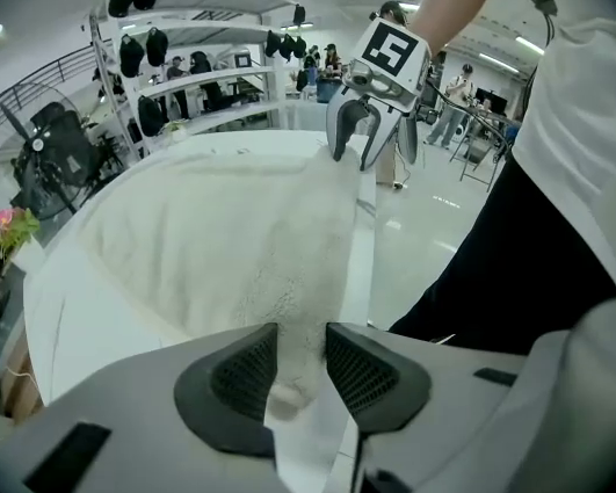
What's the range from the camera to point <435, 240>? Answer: The camera is 1221 millimeters from point <435, 240>.
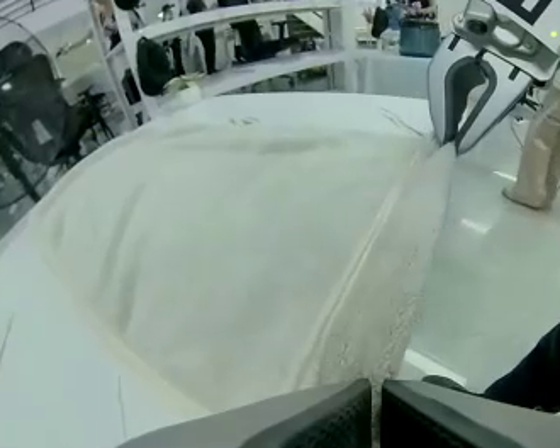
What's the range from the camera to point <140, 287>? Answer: The camera is 196 millimeters from point <140, 287>.
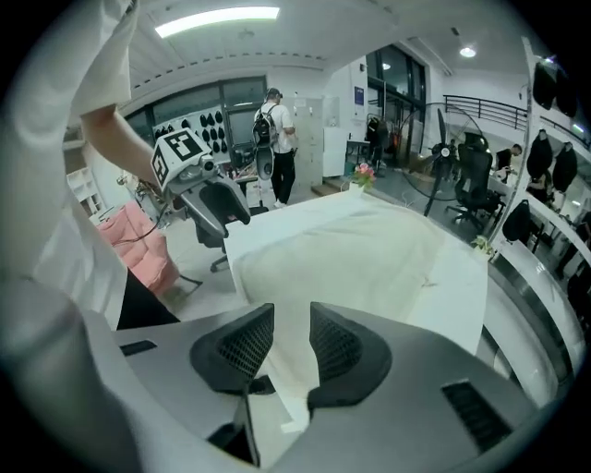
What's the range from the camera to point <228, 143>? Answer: The camera is 2387 millimeters from point <228, 143>.
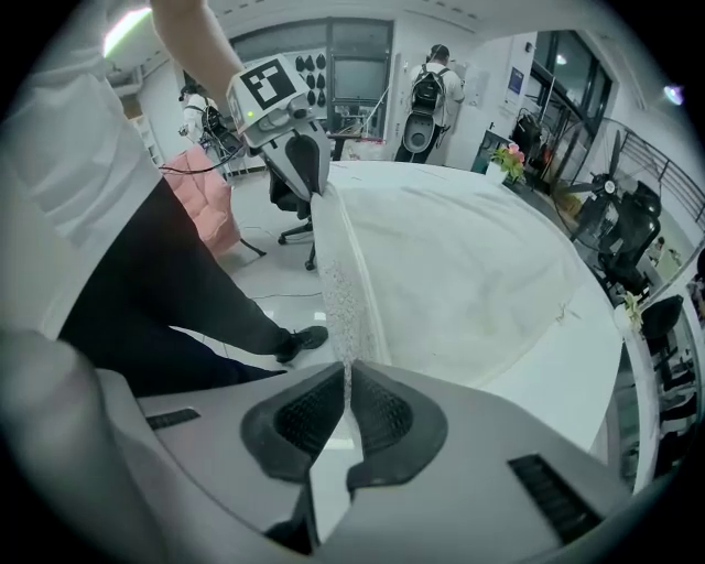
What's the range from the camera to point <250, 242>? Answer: The camera is 1288 millimeters from point <250, 242>.
